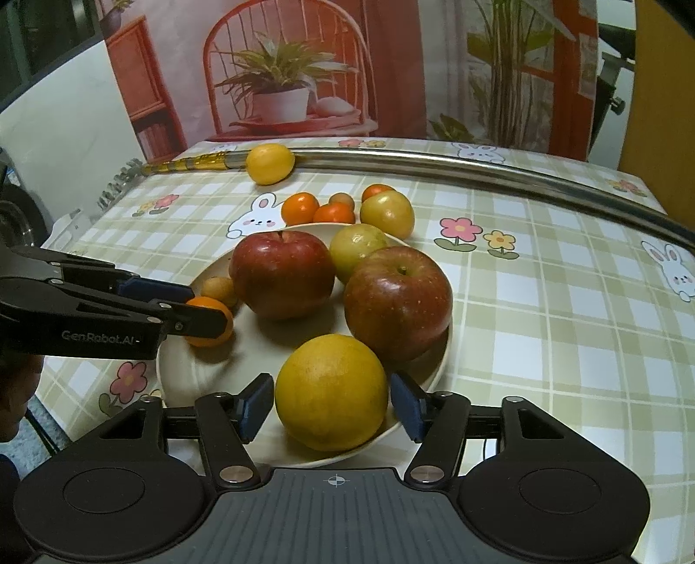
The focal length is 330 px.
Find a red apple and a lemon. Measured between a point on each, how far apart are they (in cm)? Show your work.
Red apple: pixel (399, 300), depth ≈ 16.0 cm
Lemon: pixel (331, 392), depth ≈ 12.1 cm
Gap across the image ≈ 4.9 cm
Depth gap = 16.0 - 12.1 = 3.9 cm
Distance = sqrt(gap across the image^2 + depth gap^2) = sqrt(4.9^2 + 3.9^2) = 6.3 cm
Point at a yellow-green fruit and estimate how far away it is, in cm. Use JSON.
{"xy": [355, 241], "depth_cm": 22.2}
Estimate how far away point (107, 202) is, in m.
0.58
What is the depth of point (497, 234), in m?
0.28
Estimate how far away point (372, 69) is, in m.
0.55
